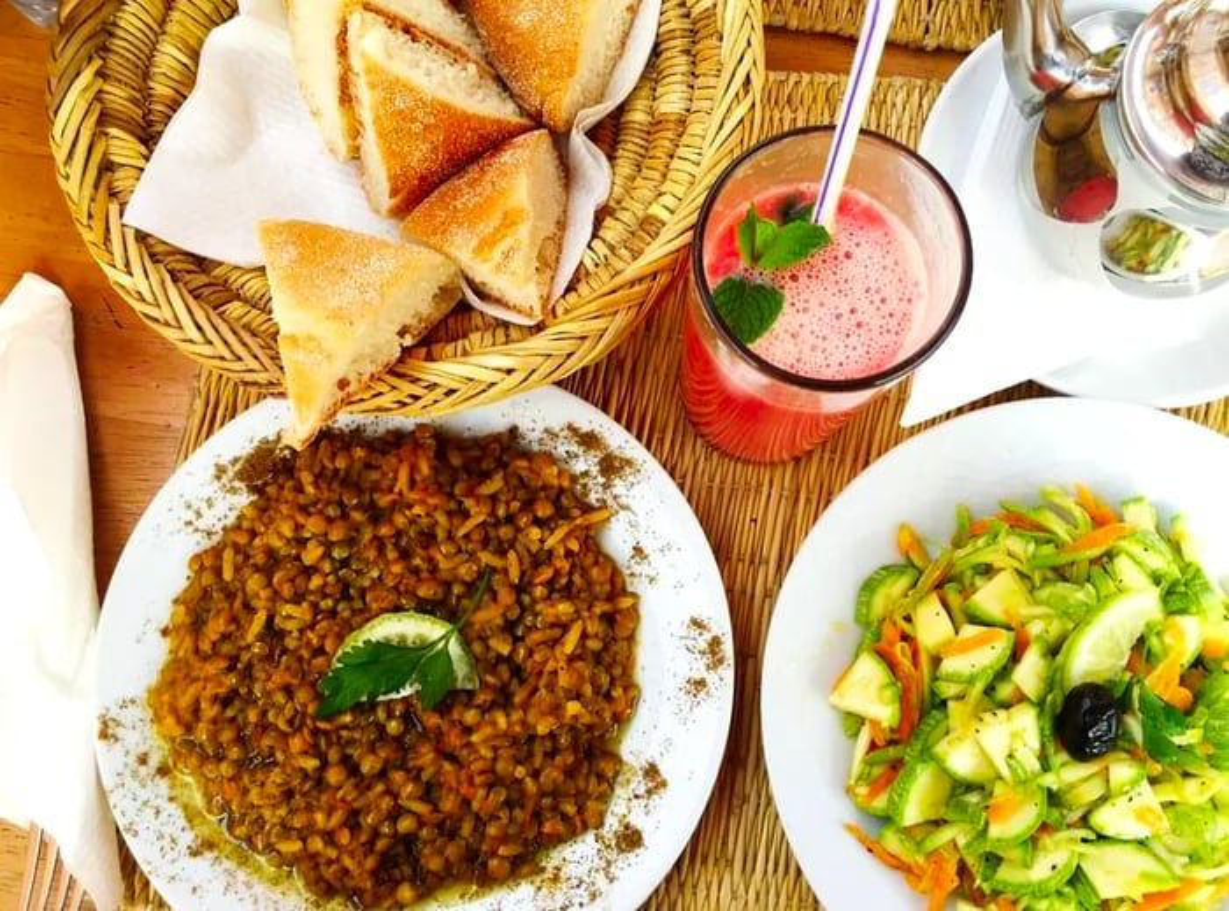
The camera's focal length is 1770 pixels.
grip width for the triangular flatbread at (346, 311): 2.8 inches.
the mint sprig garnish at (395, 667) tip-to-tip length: 2.8 inches.
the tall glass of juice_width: 3.3 inches.
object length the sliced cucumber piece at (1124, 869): 1.3 inches.
